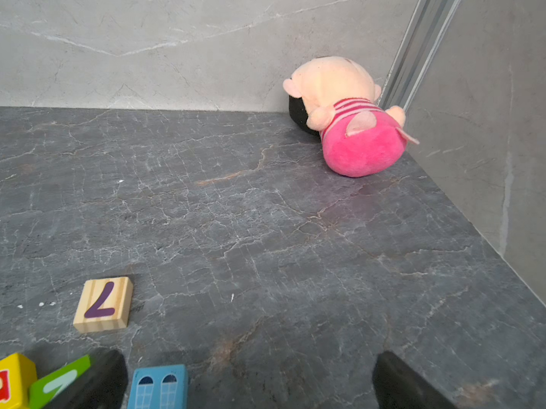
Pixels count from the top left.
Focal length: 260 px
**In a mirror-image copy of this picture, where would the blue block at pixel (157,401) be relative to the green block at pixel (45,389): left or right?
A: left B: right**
A

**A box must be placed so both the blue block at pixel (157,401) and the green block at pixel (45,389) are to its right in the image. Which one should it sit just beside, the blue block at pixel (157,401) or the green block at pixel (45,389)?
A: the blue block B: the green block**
B

